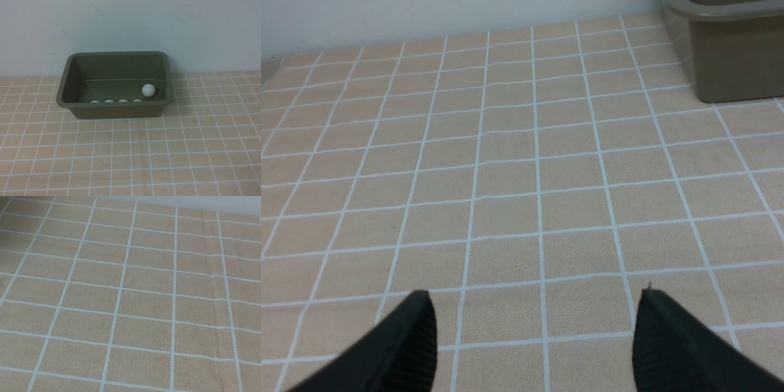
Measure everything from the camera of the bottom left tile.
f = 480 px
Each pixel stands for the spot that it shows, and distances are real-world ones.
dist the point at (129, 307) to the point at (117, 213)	18 cm
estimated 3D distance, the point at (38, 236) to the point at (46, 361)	19 cm
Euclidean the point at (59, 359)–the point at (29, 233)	19 cm
